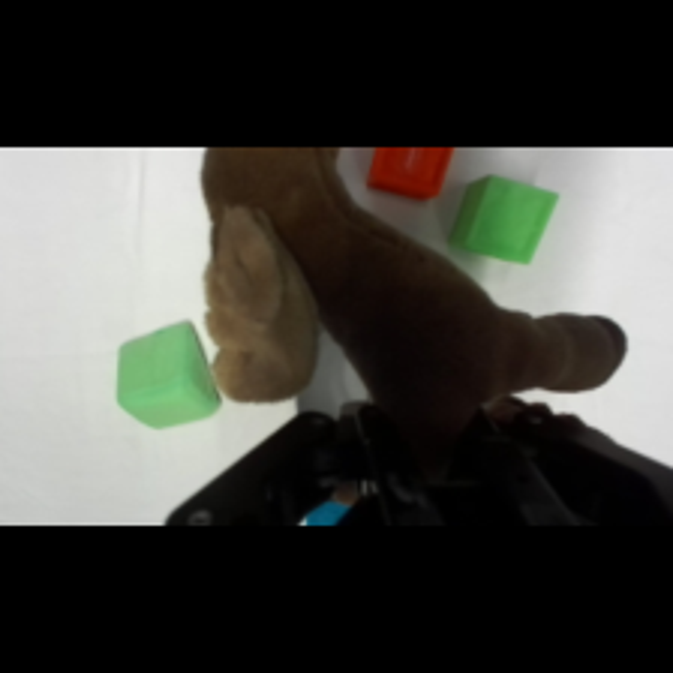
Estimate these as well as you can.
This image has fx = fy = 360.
**Give the pixel coordinates of the red block. Format: JSON**
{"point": [410, 166]}

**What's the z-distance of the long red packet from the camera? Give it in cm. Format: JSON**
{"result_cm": null}

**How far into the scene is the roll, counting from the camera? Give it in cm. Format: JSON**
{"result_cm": null}

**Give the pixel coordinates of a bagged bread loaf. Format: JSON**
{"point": null}

